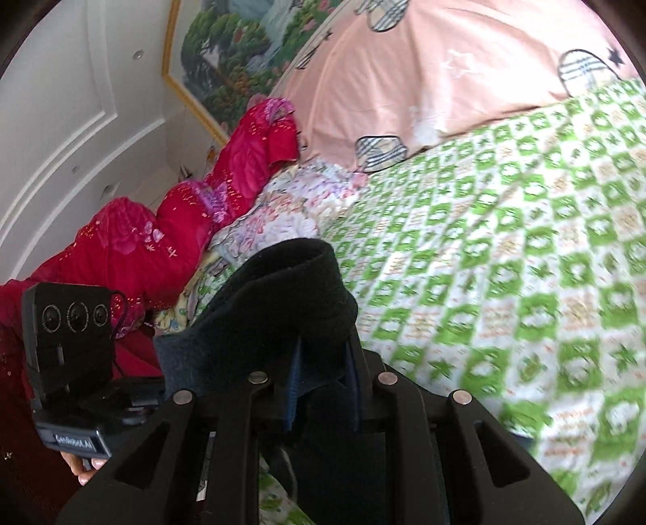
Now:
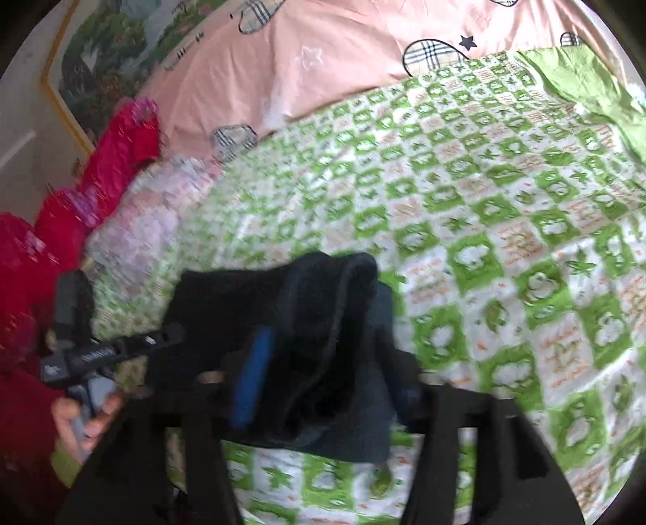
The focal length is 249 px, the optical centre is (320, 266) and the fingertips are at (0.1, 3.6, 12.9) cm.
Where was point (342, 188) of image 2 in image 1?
[509, 250]
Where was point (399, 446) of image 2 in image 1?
out of view
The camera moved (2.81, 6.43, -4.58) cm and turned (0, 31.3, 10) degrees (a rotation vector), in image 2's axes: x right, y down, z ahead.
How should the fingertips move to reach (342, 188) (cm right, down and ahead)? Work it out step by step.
Match in image 1: (509, 250)
Lens distortion: too large to triangulate
Estimated depth ~ 32.6 cm
Right of the camera ~ 3.1 cm
Down from the camera ~ -10.6 cm
Offset = (right, down, depth) - fingertips = (3.1, -10.6, 32.6) - (0.1, 3.6, 12.9) = (3.0, -14.2, 19.7) cm
Between the fingers? no
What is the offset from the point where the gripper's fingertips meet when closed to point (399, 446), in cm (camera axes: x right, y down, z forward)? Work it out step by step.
Match in image 1: out of view, so can't triangulate
Estimated depth ~ 11.5 cm
Right of the camera ~ 4.8 cm
Down from the camera ~ 10.8 cm
Offset = (right, down, depth) - fingertips = (4.8, 10.8, 11.5) - (0.1, 3.6, 12.9) = (4.7, 7.2, -1.4) cm
Between the fingers? no
